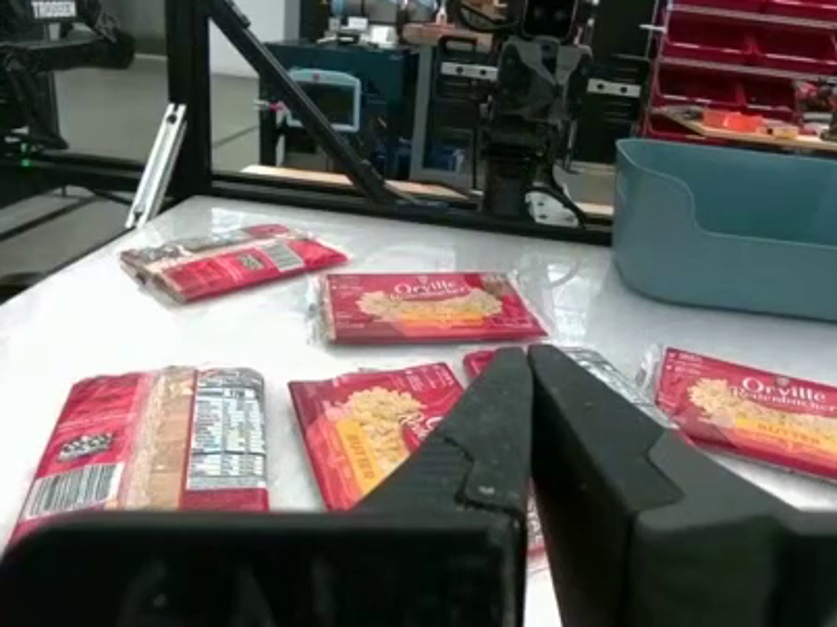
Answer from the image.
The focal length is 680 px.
Question: If you push the barcode at <63, 493> sideways from its left side, as seen from the camera, does it move away from the gripper or toward the gripper?
Answer: Toward the gripper

Question: Would shifting the gripper slightly rightward, as seen by the camera, bring it nearer to the barcode at <63, 493>?
Answer: No

